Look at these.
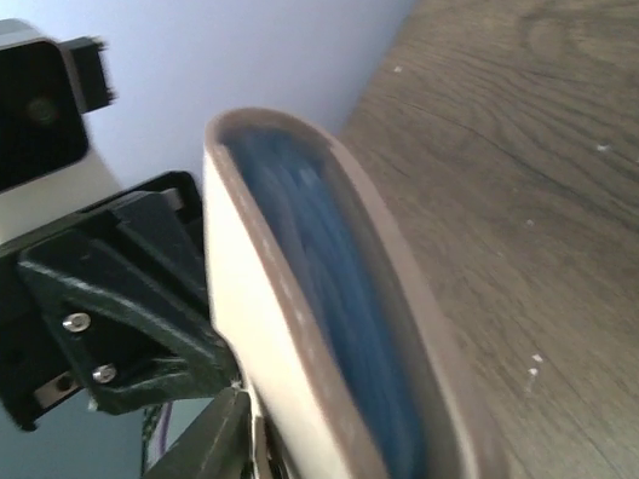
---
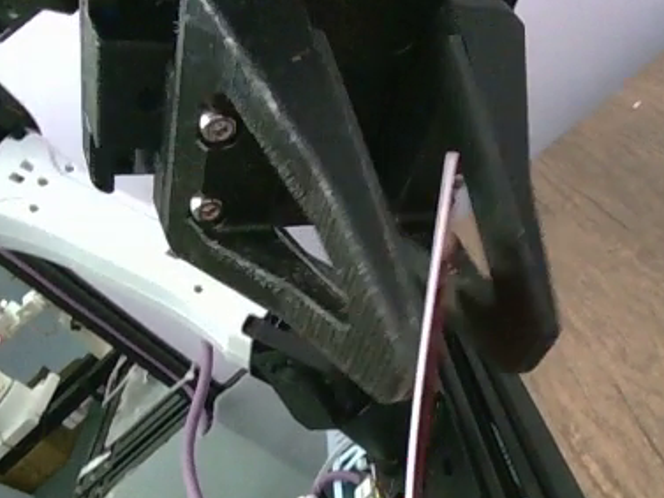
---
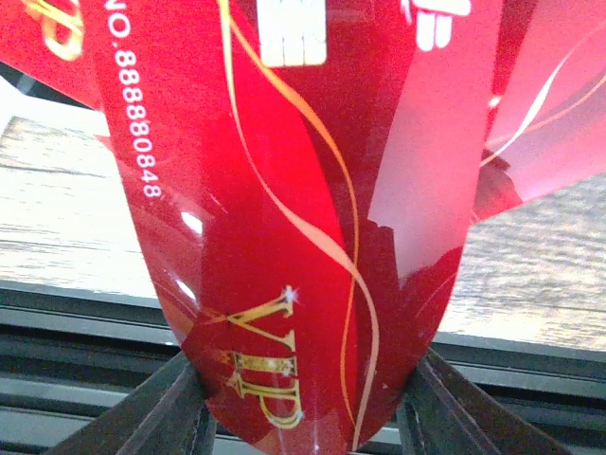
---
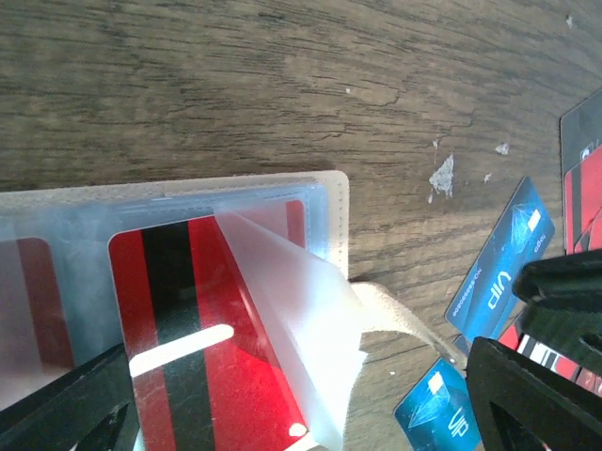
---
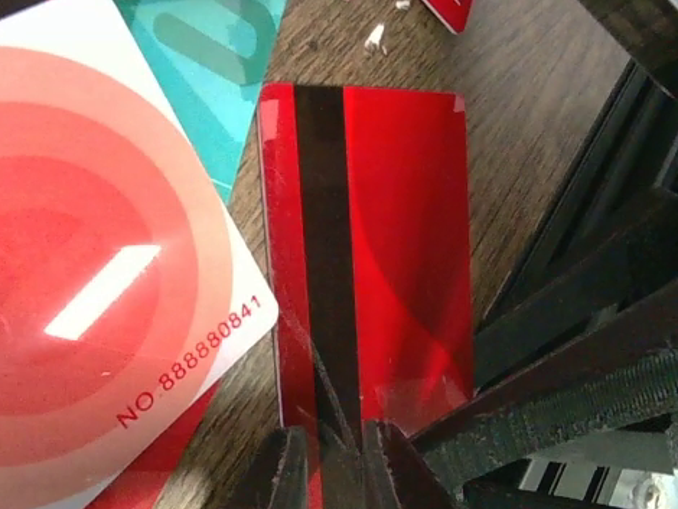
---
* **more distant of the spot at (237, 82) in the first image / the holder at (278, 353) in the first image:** the spot at (237, 82) in the first image
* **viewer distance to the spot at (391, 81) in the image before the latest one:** 5.1 inches
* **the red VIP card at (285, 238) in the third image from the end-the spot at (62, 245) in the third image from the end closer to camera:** the red VIP card at (285, 238) in the third image from the end
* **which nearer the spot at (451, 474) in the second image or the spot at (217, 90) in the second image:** the spot at (217, 90) in the second image
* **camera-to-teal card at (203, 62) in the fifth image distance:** 3.1 inches
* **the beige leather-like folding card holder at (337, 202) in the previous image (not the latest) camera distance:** 4.9 inches
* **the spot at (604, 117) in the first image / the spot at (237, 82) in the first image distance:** 17.7 inches
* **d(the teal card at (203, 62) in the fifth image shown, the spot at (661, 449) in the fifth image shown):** 4.5 inches
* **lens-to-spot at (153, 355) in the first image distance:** 6.3 inches
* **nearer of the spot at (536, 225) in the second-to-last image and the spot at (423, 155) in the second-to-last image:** the spot at (423, 155) in the second-to-last image
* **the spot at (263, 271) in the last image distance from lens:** 3.5 inches
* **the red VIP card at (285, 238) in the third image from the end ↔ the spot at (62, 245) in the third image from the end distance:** 3.7 inches
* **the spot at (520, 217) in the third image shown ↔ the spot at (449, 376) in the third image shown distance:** 2.2 inches
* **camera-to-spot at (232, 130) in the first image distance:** 3.2 inches
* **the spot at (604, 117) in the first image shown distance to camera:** 12.0 inches
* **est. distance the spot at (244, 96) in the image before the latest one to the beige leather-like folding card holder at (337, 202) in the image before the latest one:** 1.8 inches
